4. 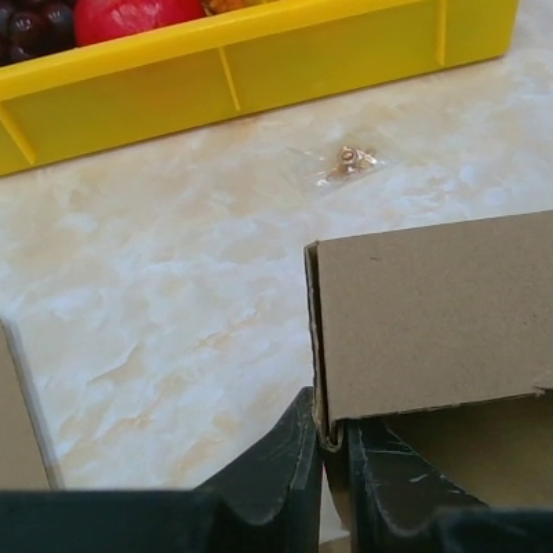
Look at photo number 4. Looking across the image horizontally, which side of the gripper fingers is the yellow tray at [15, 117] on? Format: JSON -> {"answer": "left"}
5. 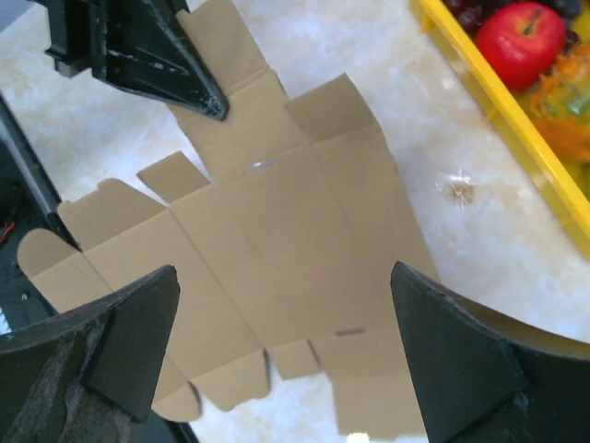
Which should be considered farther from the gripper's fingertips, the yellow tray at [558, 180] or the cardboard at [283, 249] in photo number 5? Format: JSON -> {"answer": "yellow tray"}
